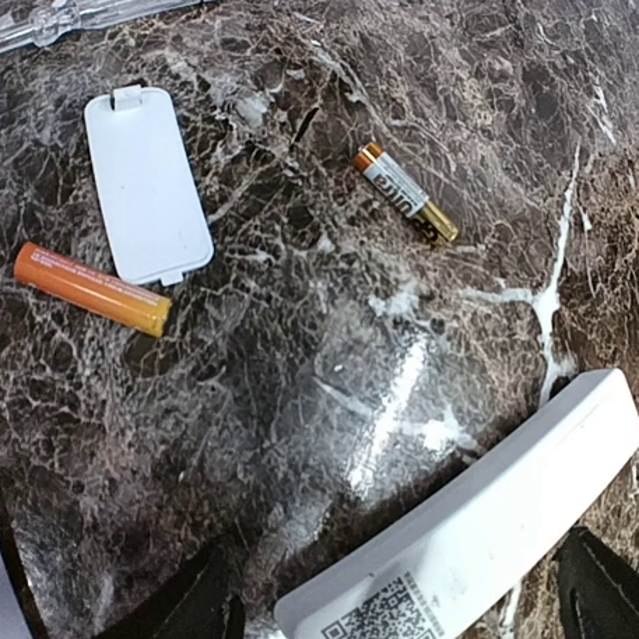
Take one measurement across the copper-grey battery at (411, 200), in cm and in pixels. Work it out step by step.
True size ≈ 4.3 cm
Endpoints: (361, 150), (451, 240)
Apparent size = √((451 - 361)² + (240 - 150)²) = 127 px
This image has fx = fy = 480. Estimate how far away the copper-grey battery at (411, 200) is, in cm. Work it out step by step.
Depth = focal length × true size / apparent size = 480 × 4.3 / 127 = 16.3 cm
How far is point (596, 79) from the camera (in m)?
0.26
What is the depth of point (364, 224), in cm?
15.4
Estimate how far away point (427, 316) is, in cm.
15.8
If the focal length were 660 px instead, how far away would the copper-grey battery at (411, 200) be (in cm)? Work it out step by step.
Depth = focal length × true size / apparent size = 660 × 4.3 / 127 = 22.3 cm
